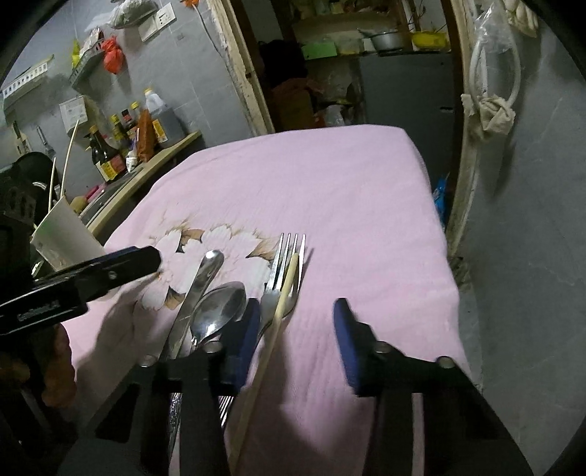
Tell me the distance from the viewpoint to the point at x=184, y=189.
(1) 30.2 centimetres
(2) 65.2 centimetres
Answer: 1
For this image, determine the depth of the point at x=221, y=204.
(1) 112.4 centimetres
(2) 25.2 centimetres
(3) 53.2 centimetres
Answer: 2
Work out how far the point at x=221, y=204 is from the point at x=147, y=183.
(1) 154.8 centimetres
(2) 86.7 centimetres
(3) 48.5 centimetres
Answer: 3
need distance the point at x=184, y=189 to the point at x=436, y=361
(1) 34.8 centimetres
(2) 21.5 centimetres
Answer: 1
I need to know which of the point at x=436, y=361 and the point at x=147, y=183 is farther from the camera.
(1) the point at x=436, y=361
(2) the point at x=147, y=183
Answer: 2
